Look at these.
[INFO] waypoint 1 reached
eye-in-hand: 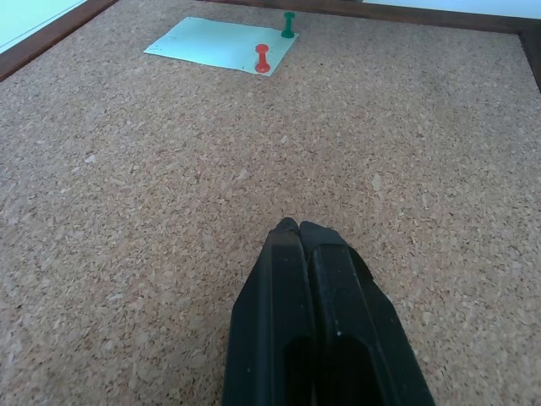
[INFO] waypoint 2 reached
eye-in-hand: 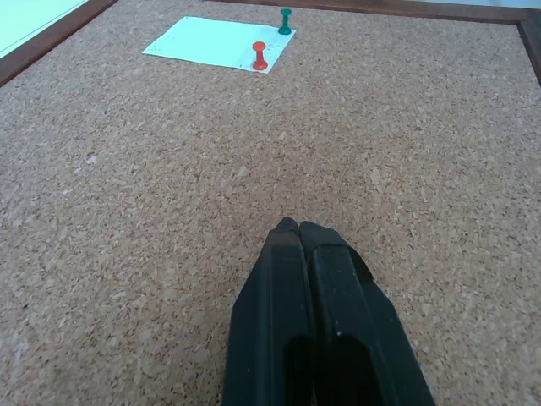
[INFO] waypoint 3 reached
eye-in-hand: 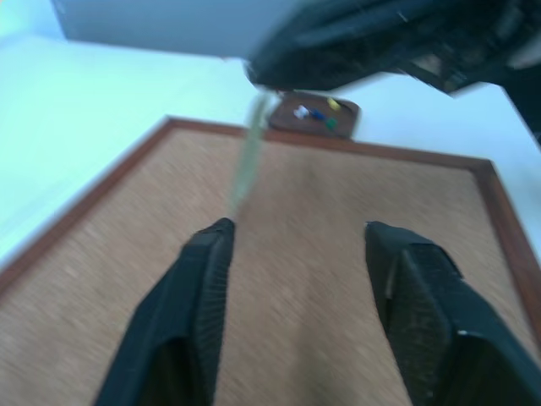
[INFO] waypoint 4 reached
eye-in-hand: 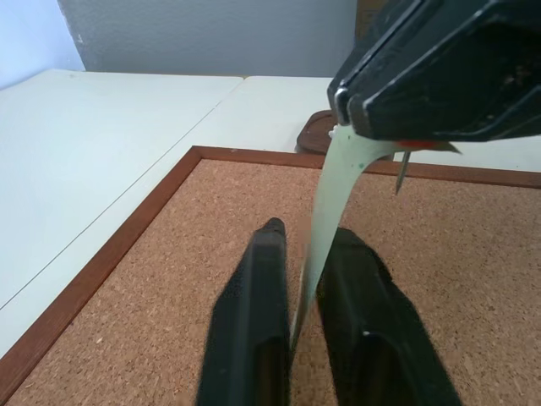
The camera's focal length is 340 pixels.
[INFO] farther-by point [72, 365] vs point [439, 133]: 9.7 cm
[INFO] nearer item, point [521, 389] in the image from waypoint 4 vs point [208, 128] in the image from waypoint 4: Point [521, 389] in the image from waypoint 4
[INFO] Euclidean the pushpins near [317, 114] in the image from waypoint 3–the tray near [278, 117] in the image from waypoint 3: 3.9 cm
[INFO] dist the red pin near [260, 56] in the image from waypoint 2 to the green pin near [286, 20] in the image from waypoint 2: 4.0 cm
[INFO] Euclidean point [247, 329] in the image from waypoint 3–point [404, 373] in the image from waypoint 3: 9.7 cm
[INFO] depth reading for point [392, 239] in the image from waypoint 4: 20.0 cm
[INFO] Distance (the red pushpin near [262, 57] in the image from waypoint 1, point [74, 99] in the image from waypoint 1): 9.3 cm
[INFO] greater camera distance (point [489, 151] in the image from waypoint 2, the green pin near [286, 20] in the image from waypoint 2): The green pin near [286, 20] in the image from waypoint 2
